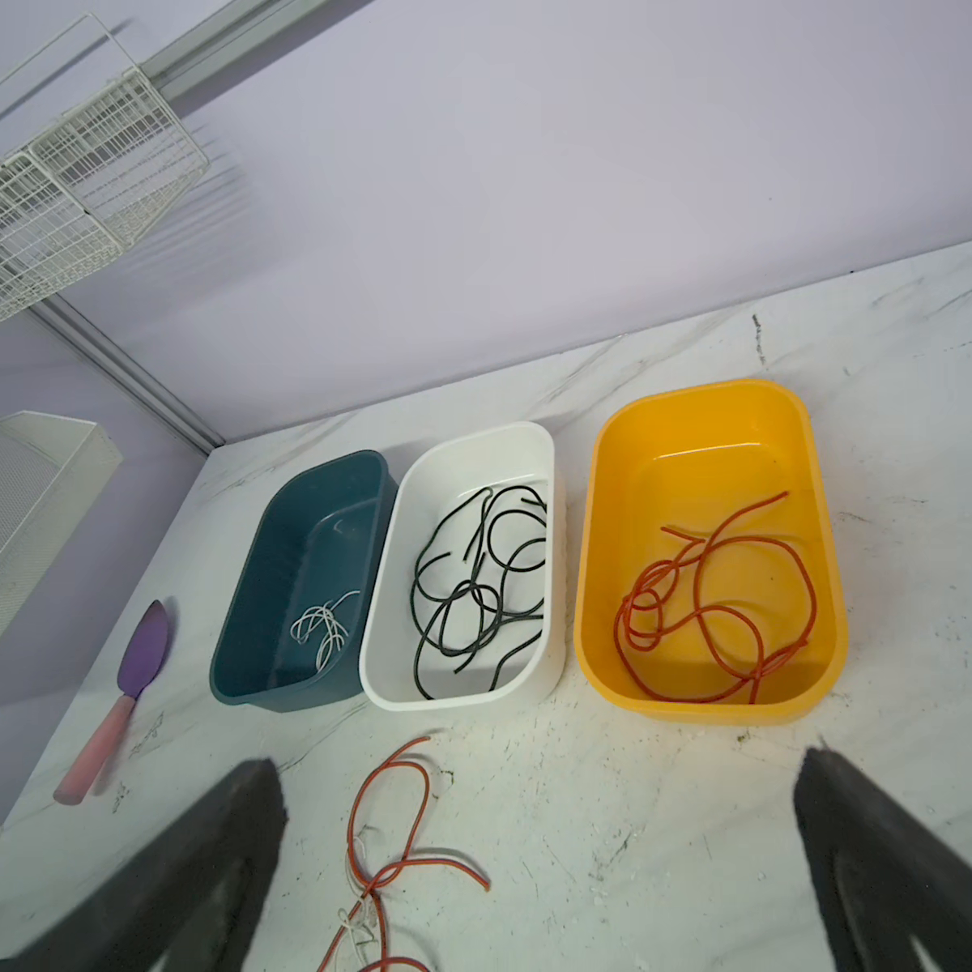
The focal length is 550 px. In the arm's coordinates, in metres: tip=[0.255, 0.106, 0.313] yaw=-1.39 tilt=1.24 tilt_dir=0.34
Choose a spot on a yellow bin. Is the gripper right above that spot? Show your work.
Yellow bin: at (701, 450)
Where the gripper would land: (756, 927)
Gap right in the image ≈ 0.039 m (as if seen from straight overhead; perspective puts the point's pixel left of the landing spot)
Gap up in the image ≈ 0.310 m
Image right, in the arm's axes = (cos(yaw), sin(yaw)) = (cos(-1.39), sin(-1.39)) = (0.180, -0.984)
Image up, in the arm's axes = (-sin(yaw), cos(yaw)) = (0.984, 0.180)
Move = gap right × image right + gap up × image up = 0.039 × (0.180, -0.984) + 0.310 × (0.984, 0.180) = (0.312, 0.017) m
Goal = tip + move = (0.255, 0.106) + (0.312, 0.017) = (0.567, 0.123) m
Length of the move = √(0.312² + 0.017²) = 0.312 m
Lined up (within 0.02 m)? 0.312 ≥ 0.02, so no
